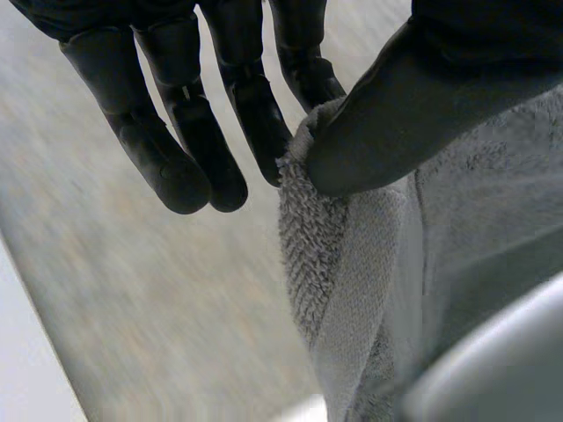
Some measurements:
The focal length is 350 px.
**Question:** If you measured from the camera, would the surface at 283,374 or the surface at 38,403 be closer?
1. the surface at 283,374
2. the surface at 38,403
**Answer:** 2

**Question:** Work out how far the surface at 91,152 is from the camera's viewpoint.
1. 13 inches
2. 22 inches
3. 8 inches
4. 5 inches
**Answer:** 2

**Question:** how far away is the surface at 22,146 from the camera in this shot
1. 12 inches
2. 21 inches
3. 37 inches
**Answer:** 2

